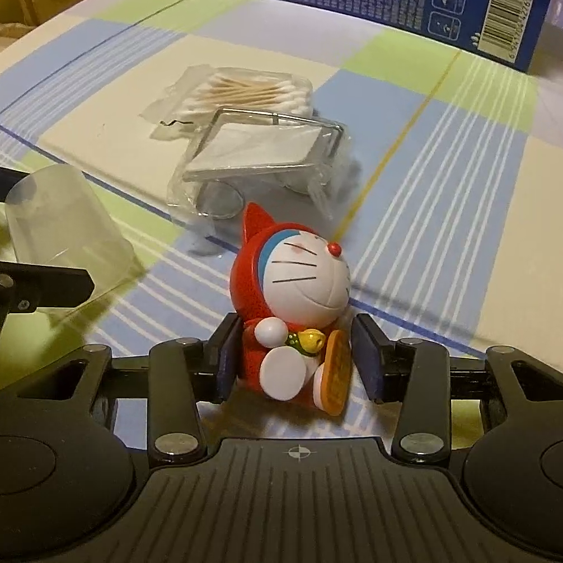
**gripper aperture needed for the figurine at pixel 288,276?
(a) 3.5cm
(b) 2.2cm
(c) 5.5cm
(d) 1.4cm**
a

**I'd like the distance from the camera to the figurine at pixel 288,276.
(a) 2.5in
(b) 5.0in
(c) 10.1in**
b

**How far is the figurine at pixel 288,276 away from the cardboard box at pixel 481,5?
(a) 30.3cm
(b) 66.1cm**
a

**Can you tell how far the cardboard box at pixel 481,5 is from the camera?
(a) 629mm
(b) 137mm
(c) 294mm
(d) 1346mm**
c

